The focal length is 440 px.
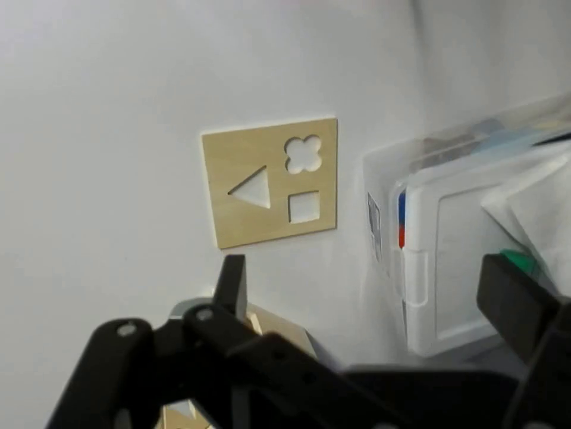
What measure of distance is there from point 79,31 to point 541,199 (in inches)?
15.55

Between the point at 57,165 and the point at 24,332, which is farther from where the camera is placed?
the point at 24,332

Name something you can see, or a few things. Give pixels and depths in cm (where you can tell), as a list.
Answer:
- box (284, 330)
- flat cut-out panel (277, 185): 44.1 cm

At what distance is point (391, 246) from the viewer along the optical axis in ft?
1.36

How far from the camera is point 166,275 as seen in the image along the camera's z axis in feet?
1.50

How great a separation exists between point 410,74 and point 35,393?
1.723ft

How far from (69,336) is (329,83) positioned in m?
0.37

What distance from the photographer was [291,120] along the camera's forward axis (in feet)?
1.36

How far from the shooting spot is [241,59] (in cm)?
37.6

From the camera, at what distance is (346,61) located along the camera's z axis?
0.40 meters

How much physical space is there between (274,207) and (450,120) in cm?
20.7

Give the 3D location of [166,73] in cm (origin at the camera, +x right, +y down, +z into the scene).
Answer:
(-9.9, -11.8, 36.6)

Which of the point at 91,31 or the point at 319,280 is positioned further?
the point at 319,280

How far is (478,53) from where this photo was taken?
0.43 m

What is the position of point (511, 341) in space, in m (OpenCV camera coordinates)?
(0.071, 0.040, 0.137)

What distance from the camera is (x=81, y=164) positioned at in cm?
38.2

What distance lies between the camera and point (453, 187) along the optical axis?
0.36 metres

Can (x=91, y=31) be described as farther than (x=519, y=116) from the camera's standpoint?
No
